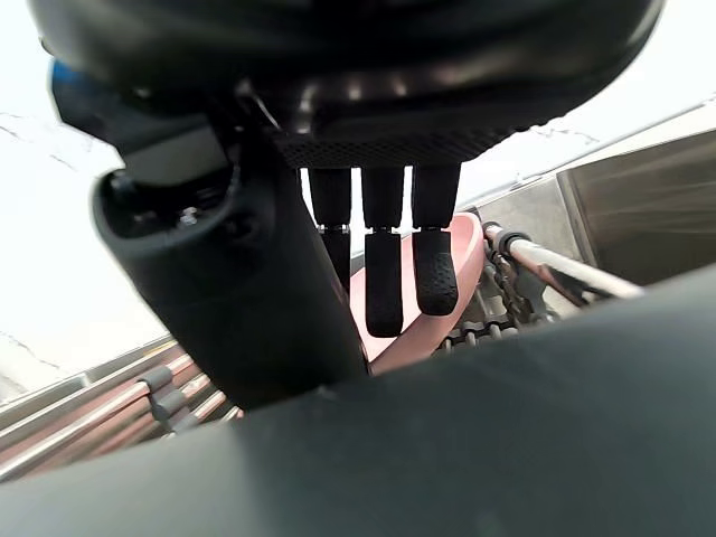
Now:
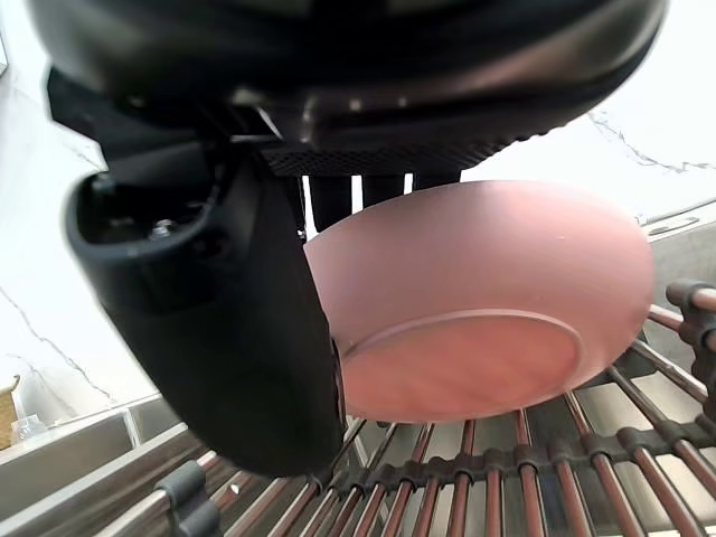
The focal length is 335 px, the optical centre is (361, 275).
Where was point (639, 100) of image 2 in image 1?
hidden
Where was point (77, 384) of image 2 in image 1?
[23, 360]
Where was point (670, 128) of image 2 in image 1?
hidden
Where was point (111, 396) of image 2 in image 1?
[60, 368]
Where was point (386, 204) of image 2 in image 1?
moved
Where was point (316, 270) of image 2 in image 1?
hidden
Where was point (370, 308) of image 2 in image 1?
hidden
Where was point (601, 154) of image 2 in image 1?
hidden
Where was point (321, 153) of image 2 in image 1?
on the gripper
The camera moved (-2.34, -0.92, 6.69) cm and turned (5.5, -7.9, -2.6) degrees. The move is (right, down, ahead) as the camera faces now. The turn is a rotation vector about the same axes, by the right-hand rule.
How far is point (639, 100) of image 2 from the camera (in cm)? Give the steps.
Same point in image 1: hidden, so can't triangulate
Depth ≈ 32.0 cm
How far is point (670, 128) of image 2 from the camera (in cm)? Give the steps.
Same point in image 1: hidden, so can't triangulate
Depth ≈ 31.2 cm
